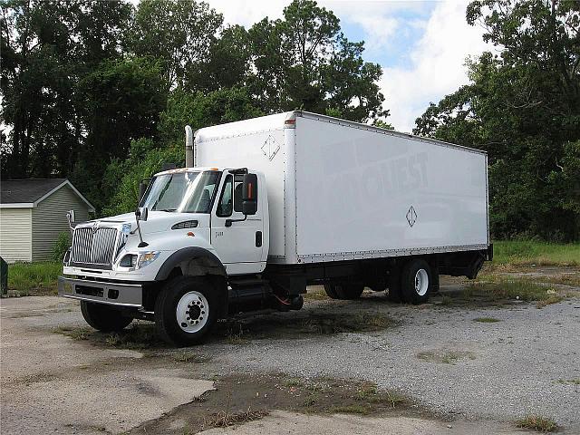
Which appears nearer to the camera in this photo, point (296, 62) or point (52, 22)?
point (52, 22)

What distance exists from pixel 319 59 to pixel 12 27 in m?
23.9

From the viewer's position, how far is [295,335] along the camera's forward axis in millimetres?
9977

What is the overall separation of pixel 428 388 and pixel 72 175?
110 ft

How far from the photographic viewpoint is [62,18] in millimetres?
37938

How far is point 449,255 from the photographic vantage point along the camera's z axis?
15.2 metres

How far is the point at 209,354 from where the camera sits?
8.41m

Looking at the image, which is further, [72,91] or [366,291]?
[72,91]

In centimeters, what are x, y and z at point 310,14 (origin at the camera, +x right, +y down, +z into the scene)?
(169, -1680, 4997)

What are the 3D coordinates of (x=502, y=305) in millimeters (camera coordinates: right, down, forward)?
(4673, 1943, 13250)

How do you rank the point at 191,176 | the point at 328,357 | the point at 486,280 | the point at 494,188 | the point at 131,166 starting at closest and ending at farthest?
the point at 328,357 < the point at 191,176 < the point at 486,280 < the point at 131,166 < the point at 494,188

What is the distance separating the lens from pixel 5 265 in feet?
52.9

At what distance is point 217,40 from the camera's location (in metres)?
54.8

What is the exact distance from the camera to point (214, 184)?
31.6 feet

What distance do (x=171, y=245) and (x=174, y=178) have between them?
5.69ft

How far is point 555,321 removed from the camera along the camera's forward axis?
11.0 metres

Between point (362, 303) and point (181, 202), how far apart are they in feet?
20.0

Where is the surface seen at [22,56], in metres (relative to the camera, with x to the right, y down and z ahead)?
(-15.57, -9.35, 35.03)

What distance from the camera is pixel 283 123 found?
10.2 meters

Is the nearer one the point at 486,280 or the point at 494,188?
the point at 486,280

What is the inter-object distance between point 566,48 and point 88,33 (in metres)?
29.2

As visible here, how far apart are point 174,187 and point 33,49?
31402 mm

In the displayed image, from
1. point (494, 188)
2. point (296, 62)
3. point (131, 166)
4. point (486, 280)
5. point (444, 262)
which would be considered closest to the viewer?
point (444, 262)
